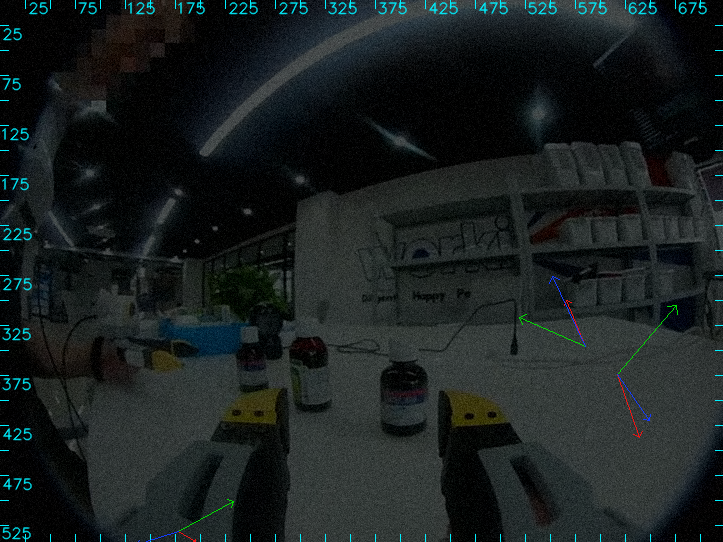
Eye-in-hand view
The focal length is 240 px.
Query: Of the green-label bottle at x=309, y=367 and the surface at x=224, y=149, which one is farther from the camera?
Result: The surface at x=224, y=149 is the more distant one.
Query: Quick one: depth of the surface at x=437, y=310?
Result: It's 2.68 m away.
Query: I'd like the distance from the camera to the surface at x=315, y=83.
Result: Somewhere near 1.64 m.
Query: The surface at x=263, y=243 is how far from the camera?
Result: About 5.19 m.
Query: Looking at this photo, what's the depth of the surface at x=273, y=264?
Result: About 4.92 m.
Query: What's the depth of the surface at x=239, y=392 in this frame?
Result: The camera is 0.29 m from the surface at x=239, y=392.
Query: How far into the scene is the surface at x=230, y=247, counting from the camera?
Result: I'd say 5.96 m.
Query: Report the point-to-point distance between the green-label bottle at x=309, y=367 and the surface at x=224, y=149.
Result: It comes to 3.35 m.
